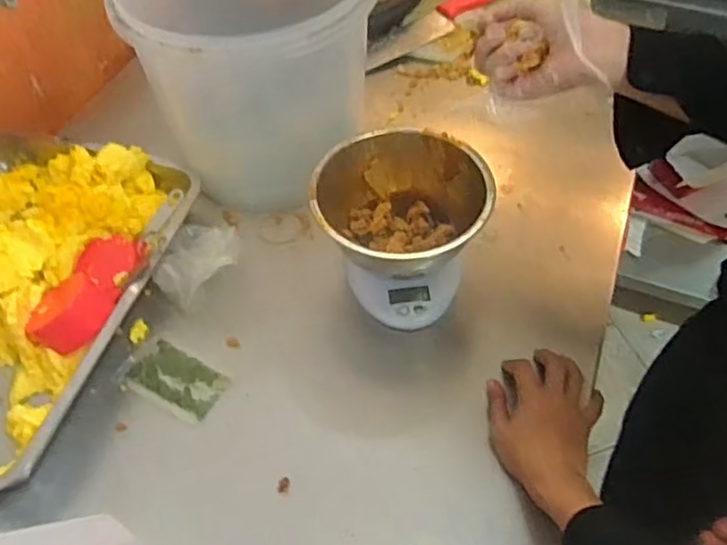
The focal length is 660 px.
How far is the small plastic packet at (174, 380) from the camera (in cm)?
62.8
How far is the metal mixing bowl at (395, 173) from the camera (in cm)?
66.0
